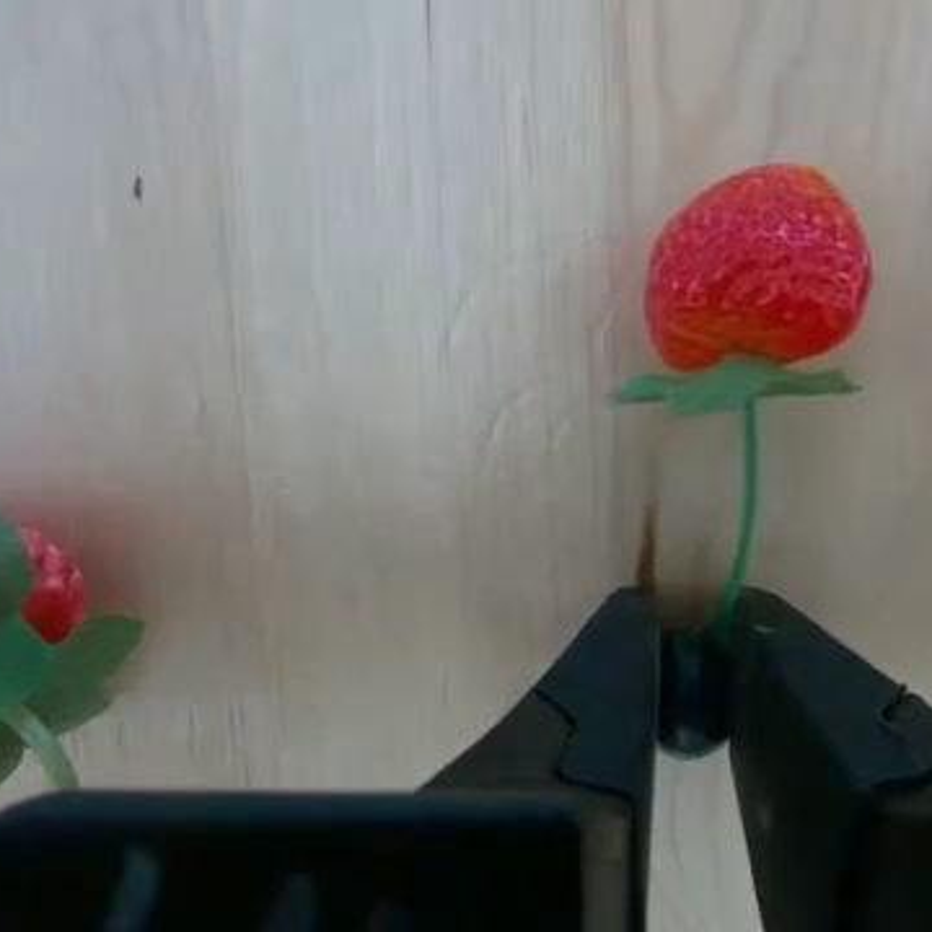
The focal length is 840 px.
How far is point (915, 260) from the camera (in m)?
0.10
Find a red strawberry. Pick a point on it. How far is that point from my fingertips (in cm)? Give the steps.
Where the fingertips would meet: pixel (665, 619), depth ≈ 11.0 cm
Red strawberry: pixel (762, 260), depth ≈ 8.4 cm
Ahead = object depth - fingertip depth = 8.4 - 11.0 = -2.6 cm
Right of the fingertips ≈ 0.7 cm
Down from the fingertips ≈ -4.0 cm
Straight-line distance = √(ahead² + right² + down²) = √((-2.6)² + 0.7² + (-4.0)²) = 4.8 cm
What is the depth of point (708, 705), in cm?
7.9
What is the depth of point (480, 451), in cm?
10.0
